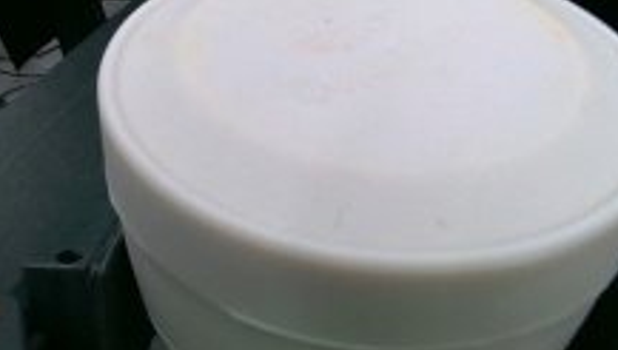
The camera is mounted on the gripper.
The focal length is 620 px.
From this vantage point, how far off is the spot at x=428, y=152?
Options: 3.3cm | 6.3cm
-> 6.3cm
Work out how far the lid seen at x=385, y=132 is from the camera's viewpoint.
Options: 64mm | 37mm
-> 64mm
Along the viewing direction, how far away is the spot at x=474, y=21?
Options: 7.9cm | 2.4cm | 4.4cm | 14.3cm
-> 7.9cm
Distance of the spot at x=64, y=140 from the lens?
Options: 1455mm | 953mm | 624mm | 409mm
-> 624mm
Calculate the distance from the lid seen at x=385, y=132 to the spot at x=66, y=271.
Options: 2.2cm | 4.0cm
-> 4.0cm
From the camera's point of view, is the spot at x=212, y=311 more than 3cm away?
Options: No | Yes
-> Yes
